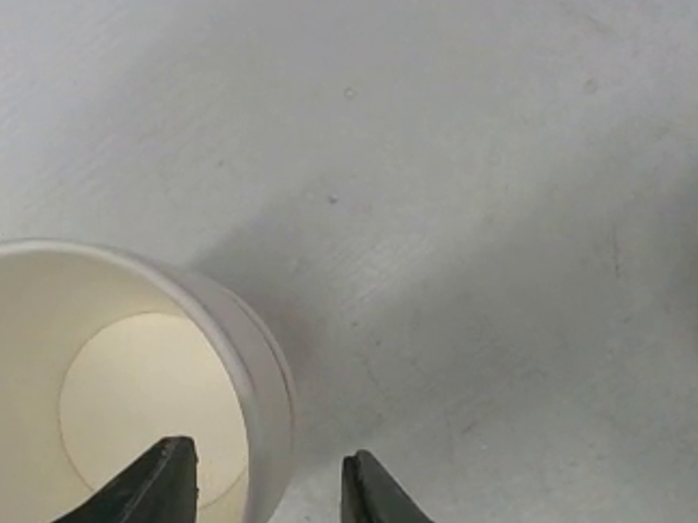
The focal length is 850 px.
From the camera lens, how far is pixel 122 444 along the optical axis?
243mm

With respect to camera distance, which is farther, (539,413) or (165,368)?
(539,413)

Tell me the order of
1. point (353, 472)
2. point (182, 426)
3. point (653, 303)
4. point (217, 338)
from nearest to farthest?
point (353, 472), point (217, 338), point (182, 426), point (653, 303)

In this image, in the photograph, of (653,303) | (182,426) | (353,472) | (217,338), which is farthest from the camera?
(653,303)

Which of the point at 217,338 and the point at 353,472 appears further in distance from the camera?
the point at 217,338

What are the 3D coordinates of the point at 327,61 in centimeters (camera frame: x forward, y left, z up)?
(32.0, 0.8, 7.2)

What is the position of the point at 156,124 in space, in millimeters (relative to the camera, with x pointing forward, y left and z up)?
(323, 72, 51)

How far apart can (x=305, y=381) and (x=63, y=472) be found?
0.104 metres

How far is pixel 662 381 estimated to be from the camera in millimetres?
305

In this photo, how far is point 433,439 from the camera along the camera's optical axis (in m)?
0.309

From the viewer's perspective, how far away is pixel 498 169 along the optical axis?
0.314 meters

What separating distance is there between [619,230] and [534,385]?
0.062 m

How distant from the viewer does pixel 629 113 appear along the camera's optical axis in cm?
31.2

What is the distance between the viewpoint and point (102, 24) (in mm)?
327

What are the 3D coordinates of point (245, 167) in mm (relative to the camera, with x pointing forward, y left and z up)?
(320, 39, 34)

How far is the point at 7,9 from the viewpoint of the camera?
32.9 centimetres

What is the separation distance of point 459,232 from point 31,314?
163 mm

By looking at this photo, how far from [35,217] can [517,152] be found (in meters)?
0.181

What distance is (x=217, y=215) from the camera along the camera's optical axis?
1.047 feet

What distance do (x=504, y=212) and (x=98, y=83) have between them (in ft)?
0.521

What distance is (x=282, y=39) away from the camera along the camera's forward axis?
0.322m

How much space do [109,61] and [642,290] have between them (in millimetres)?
213

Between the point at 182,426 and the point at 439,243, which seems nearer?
the point at 182,426
